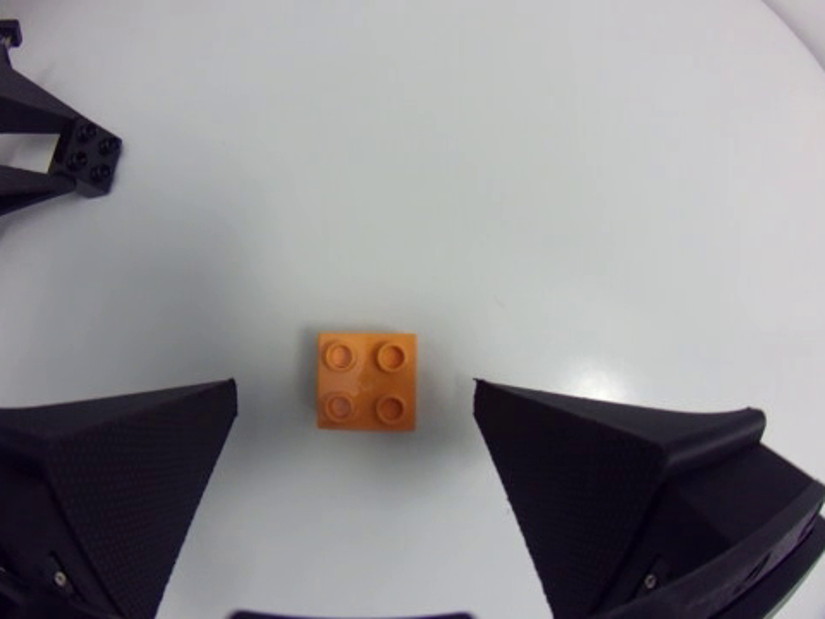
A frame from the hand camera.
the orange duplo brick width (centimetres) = 3.0
